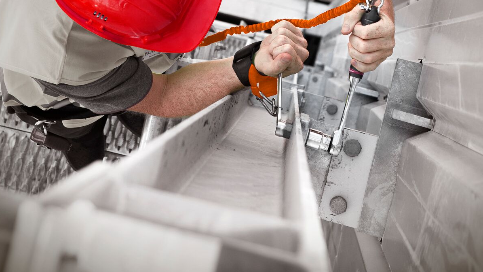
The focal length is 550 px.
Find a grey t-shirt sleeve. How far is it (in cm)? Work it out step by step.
Pixel: (110, 88)
Edge pixels: (47, 93), (152, 81)
Size in pixels = √((152 − 47)² + (93 − 81)²) = 106 px
True size ≈ 20.9 cm
Depth = focal length × true size / size in pixels = 550 × 20.9 / 106 = 108.4 cm
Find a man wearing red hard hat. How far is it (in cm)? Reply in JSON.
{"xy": [157, 8], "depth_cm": 97.3}
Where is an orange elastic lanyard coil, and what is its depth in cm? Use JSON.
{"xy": [267, 81], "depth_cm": 108.2}
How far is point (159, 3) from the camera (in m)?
0.966
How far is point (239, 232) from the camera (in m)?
0.516
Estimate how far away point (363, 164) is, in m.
0.872
